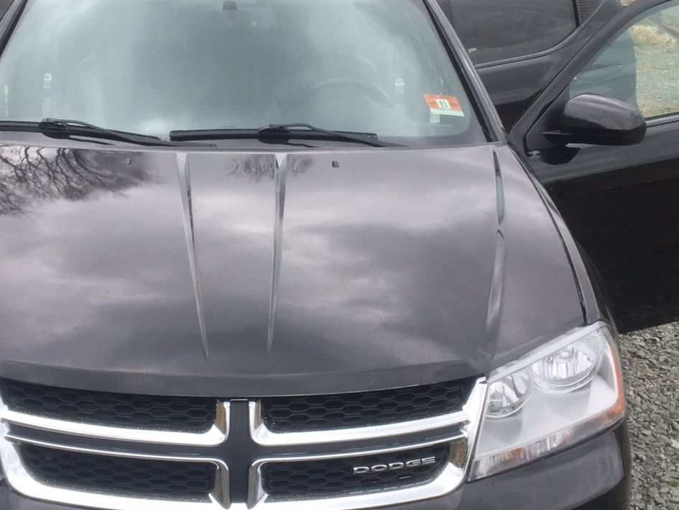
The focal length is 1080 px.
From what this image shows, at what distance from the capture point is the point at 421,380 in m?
2.13

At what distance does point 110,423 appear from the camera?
2034 millimetres

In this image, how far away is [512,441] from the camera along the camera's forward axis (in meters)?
2.17

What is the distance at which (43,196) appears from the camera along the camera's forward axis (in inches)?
102

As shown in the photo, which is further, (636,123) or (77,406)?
(636,123)

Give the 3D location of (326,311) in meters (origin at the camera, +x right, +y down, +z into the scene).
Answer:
(-0.03, 0.12, 2.23)

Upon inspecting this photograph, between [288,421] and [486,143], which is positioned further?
[486,143]

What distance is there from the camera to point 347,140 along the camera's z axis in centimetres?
301

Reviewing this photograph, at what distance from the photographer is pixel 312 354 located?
2113mm

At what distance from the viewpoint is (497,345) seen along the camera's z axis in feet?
7.33

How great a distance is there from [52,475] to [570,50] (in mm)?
3069

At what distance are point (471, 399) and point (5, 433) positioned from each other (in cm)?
92

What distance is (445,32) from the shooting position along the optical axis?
3549 millimetres

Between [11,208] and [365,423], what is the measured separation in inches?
40.7

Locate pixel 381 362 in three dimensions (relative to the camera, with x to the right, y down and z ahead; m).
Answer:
(0.08, 0.21, 2.12)

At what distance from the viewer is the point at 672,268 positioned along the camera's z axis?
3616 mm

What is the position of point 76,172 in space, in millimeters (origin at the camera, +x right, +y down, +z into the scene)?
(-667, -208, 2699)

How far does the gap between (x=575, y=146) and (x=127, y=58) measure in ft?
4.68

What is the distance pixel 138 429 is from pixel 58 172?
0.92 metres

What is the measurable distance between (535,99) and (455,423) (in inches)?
71.4
